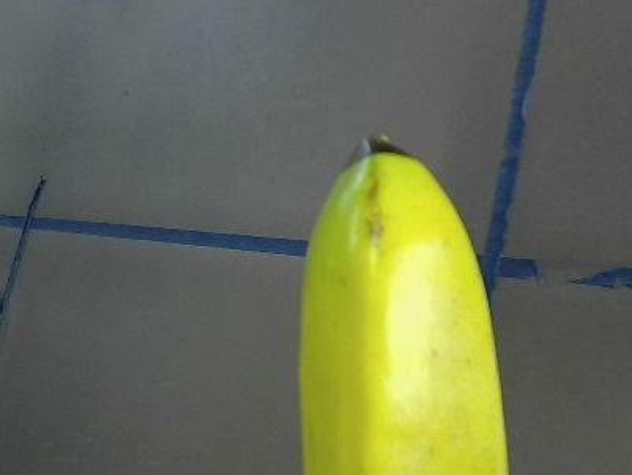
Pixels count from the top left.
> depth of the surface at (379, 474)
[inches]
The camera is 4.4 in from the surface at (379, 474).
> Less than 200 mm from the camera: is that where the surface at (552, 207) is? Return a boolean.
false
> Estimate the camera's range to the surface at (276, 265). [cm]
About 44.5 cm from the camera.
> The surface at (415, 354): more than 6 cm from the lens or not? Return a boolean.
true
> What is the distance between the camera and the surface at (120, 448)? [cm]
I'd estimate 47.1 cm.
